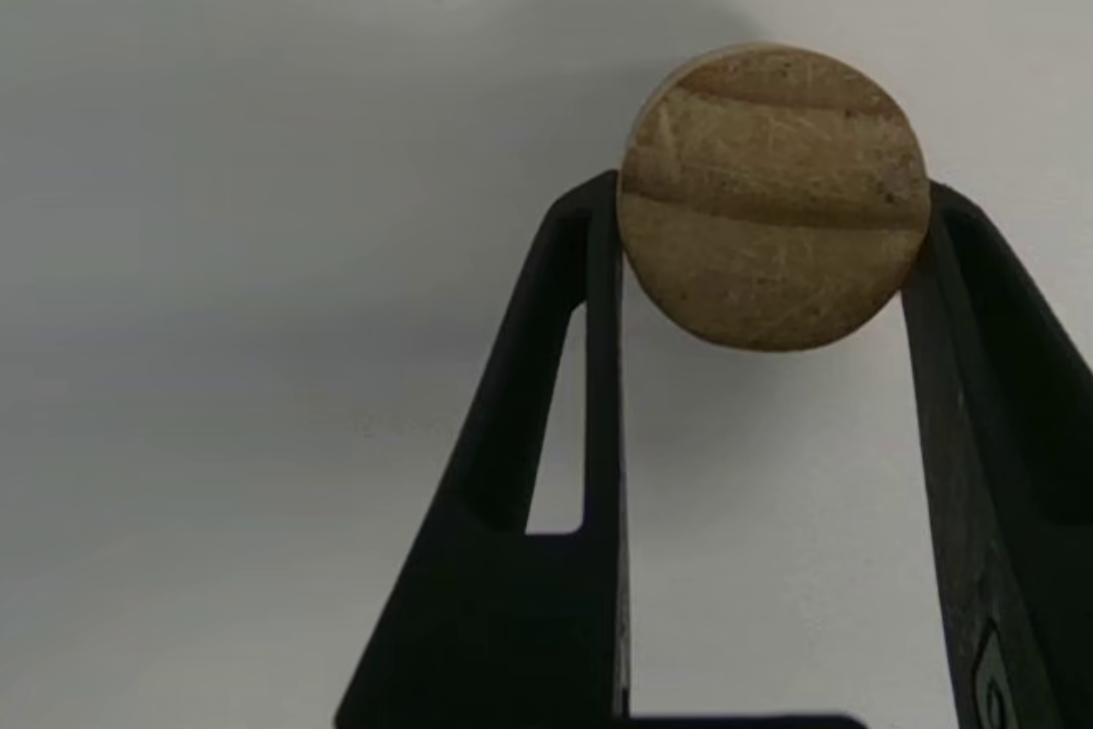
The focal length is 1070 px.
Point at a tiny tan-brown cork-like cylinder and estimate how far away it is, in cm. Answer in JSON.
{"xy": [775, 202], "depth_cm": 11.1}
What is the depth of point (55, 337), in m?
0.149
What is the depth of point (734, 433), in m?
0.153
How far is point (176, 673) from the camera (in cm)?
15.8
